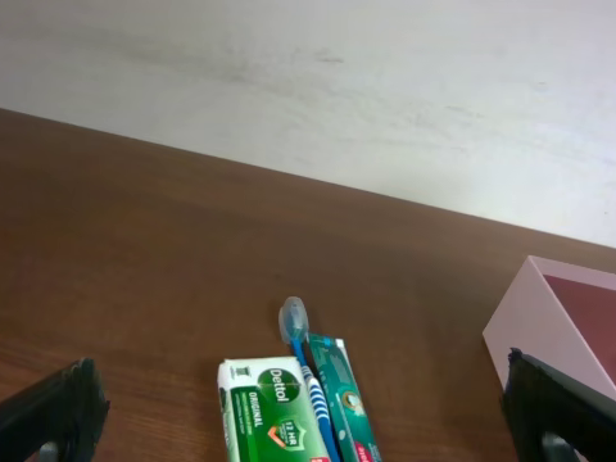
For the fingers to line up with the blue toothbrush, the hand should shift 1 cm left.
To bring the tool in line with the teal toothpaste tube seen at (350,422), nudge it right.
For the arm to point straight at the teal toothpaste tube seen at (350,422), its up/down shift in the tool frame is 15 cm down.
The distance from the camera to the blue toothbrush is 33 cm.
